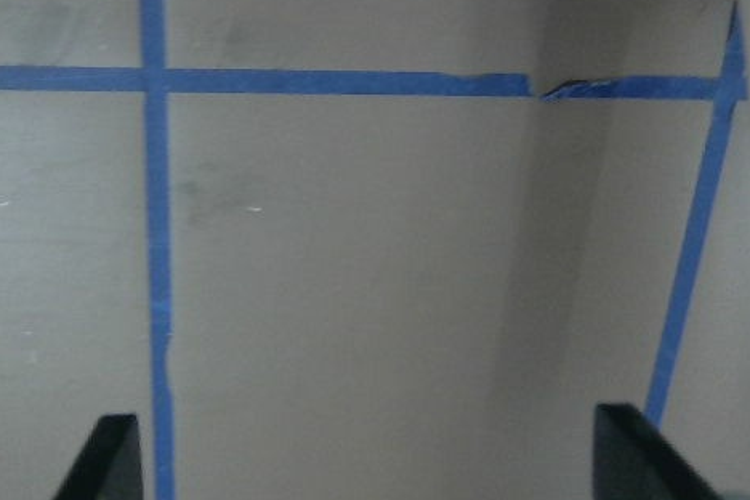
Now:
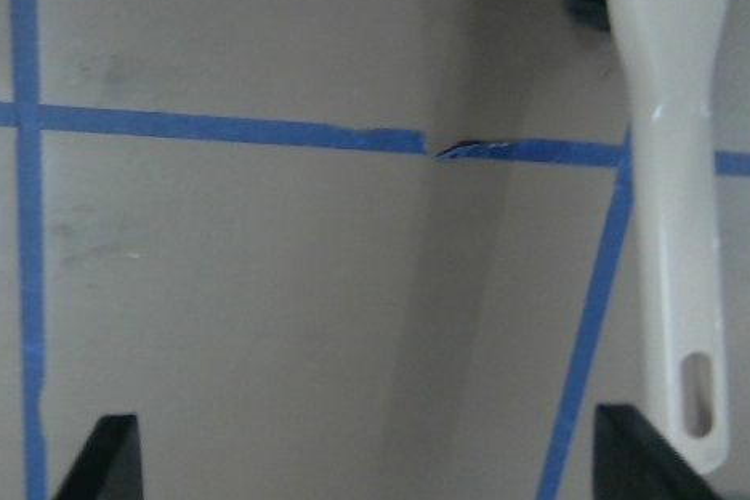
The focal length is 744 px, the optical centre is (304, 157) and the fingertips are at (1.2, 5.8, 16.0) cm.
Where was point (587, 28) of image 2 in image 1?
out of view
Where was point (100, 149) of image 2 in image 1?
[223, 108]
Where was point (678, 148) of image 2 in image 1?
out of view
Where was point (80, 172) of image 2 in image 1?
[205, 131]
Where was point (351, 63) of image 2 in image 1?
[460, 12]
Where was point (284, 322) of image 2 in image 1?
[397, 268]
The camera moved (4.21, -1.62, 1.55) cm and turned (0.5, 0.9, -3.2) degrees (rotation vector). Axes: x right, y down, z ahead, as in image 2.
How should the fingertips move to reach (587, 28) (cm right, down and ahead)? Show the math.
Match in image 1: out of view, so can't triangulate
Estimated depth ~ 27.9 cm
Right of the camera = (x - centre x) * depth / focal length = (587 - 304) * 27.9 / 744 = 10.6 cm
Down from the camera = (y - centre y) * depth / focal length = (28 - 157) * 27.9 / 744 = -4.8 cm
Offset = (right, down, depth) - fingertips = (10.6, -4.8, 27.9) - (1.2, 5.8, 16.0) = (9.4, -10.6, 11.9) cm
Would the fingertips close on that exact spot? no
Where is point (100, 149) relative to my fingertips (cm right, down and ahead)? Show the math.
Match in image 1: (223, 108)
Lens distortion: small
Corrected for the turn = (223, 108) rotated by (-0.5, -0.9, 3.2) degrees = (214, 110)
Parallax in x = 214 - 100 = 114 px
Pixels from centre = 214 - 304 = -90 px
Depth = (focal length * move right - pixels from centre * move ahead) / parallax = (744 * 4.21 - (-90) * 1.55) / 114 = (3132.24 - (-139.5)) / 114 = 3271.74 / 114 = 28.7 cm
Right of the camera = (x - centre x) * depth / focal length = (100 - 304) * 28.7 / 744 = -7.9 cm
Down from the camera = (y - centre y) * depth / focal length = (149 - 157) * 28.7 / 744 = -0.3 cm
Offset = (right, down, depth) - fingertips = (-7.9, -0.3, 28.7) - (1.2, 5.8, 16.0) = (-9.1, -6.1, 12.7) cm
Would the fingertips close on that exact spot? no
